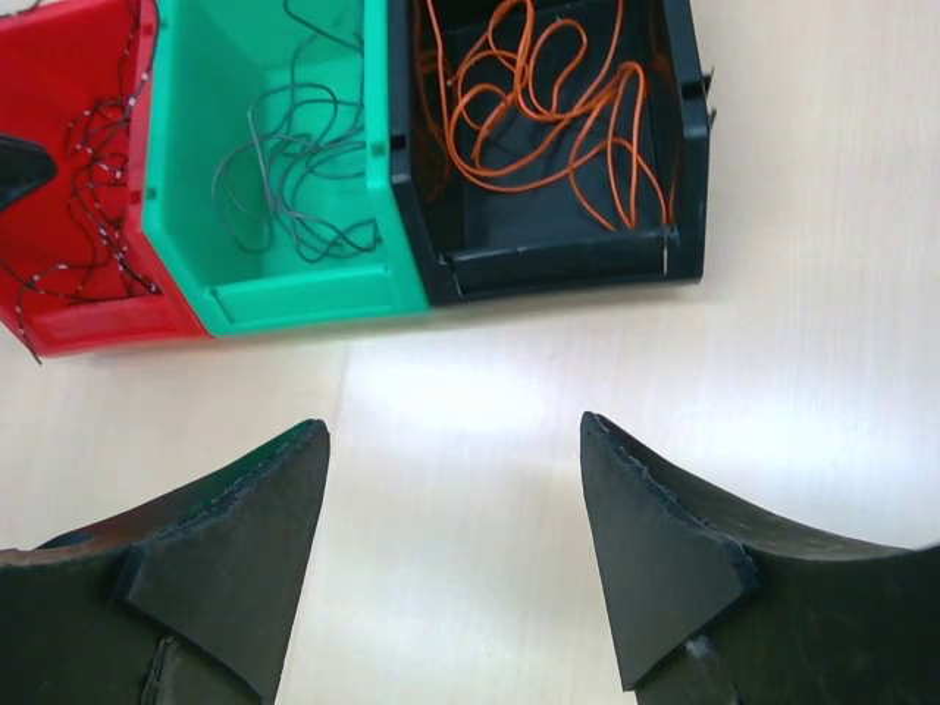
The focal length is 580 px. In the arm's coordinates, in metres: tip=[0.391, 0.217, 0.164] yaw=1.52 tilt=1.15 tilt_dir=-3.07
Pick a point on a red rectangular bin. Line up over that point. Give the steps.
Red rectangular bin: pixel (63, 62)
Spot straight below the gripper: (539, 465)
Gap right in the picture ~ -0.253 m
Gap up in the picture ~ 0.231 m
Picture right, in the arm's axes = (cos(yaw), sin(yaw)) = (cos(1.52), sin(1.52)) = (0.051, 0.999)
Picture up, in the arm's axes = (-sin(yaw), cos(yaw)) = (-0.999, 0.051)
Move = gap right * picture right + gap up * picture up = -0.253 * (0.051, 0.999) + 0.231 * (-0.999, 0.051) = (-0.244, -0.241) m
Goal = tip + move = (0.391, 0.217) + (-0.244, -0.241) = (0.147, -0.024) m
Distance to move = sqrt((-0.244)**2 + (-0.241)**2) = 0.343 m
Lined up before the move (within 0.02 m)? 0.343 >= 0.02, so no
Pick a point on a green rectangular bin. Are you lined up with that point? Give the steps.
Green rectangular bin: pixel (256, 265)
Spot straight below the gripper: (539, 465)
Gap right in the picture ~ -0.150 m
Gap up in the picture ~ 0.113 m
Picture right, in the arm's axes = (cos(yaw), sin(yaw)) = (cos(1.52), sin(1.52)) = (0.051, 0.999)
Picture up, in the arm's axes = (-sin(yaw), cos(yaw)) = (-0.999, 0.051)
Move = gap right * picture right + gap up * picture up = -0.150 * (0.051, 0.999) + 0.113 * (-0.999, 0.051) = (-0.121, -0.144) m
Goal = tip + move = (0.391, 0.217) + (-0.121, -0.144) = (0.270, 0.073) m
Distance to move = sqrt((-0.121)**2 + (-0.144)**2) = 0.188 m
Lined up (within 0.02 m)? 0.188 >= 0.02, so no
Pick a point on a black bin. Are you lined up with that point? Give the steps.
Black bin: pixel (520, 231)
Spot straight below the gripper: (539, 465)
Gap right in the picture ~ -0.002 m
Gap up in the picture ~ 0.113 m
Picture right, in the arm's axes = (cos(yaw), sin(yaw)) = (cos(1.52), sin(1.52)) = (0.051, 0.999)
Picture up, in the arm's axes = (-sin(yaw), cos(yaw)) = (-0.999, 0.051)
Move = gap right * picture right + gap up * picture up = -0.002 * (0.051, 0.999) + 0.113 * (-0.999, 0.051) = (-0.113, 0.004) m
Goal = tip + move = (0.391, 0.217) + (-0.113, 0.004) = (0.278, 0.221) m
Distance to move = sqrt((-0.113)**2 + 0.004**2) = 0.113 m
Lined up (within 0.02 m)? 0.113 >= 0.02, so no
